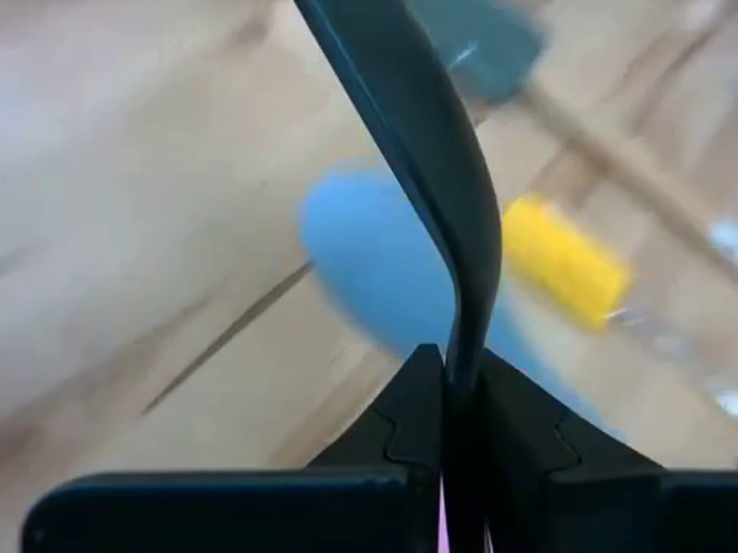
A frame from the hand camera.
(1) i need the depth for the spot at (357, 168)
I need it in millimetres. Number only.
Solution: 185
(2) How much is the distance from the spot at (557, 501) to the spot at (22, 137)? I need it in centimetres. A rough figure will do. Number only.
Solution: 17
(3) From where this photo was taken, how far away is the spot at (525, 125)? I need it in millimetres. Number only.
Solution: 217
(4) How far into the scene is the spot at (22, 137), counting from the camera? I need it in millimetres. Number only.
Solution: 155
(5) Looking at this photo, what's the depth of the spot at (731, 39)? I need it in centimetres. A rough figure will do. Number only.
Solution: 29
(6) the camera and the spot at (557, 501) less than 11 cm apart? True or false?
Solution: True.
